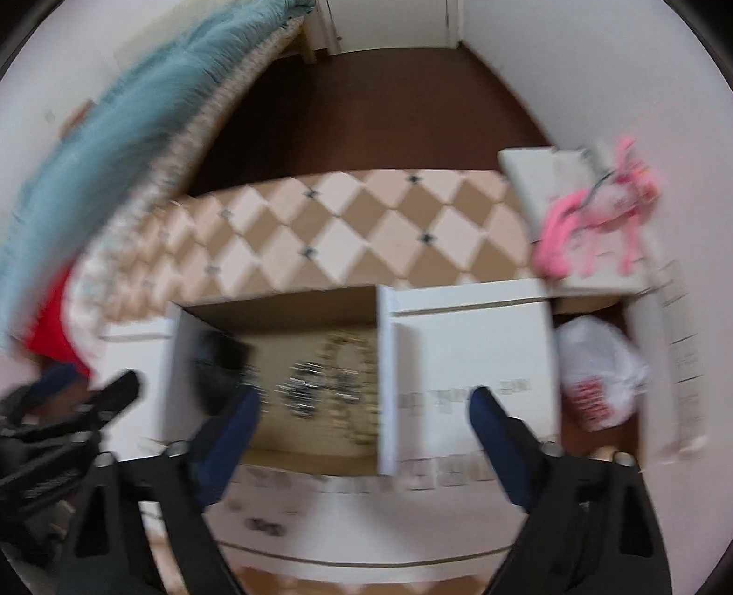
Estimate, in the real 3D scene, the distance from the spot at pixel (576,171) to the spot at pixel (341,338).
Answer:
Approx. 77.6 cm
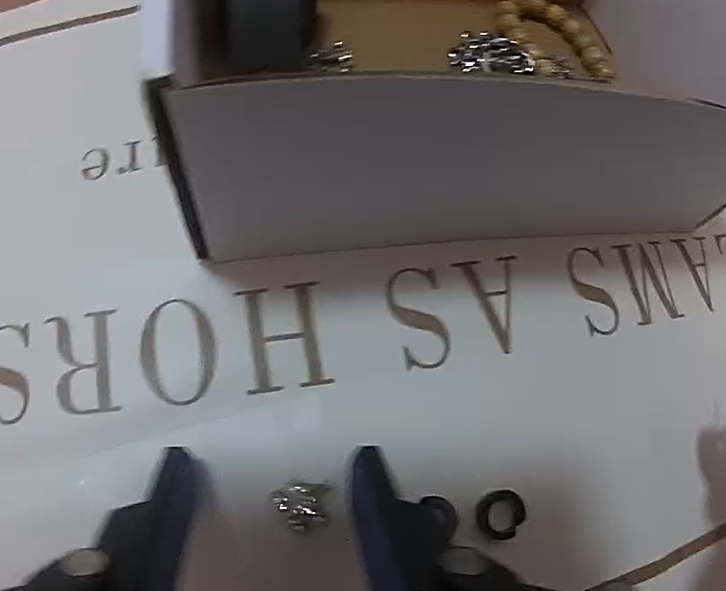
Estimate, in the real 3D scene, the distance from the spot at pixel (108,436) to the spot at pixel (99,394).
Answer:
Approx. 1.2 cm
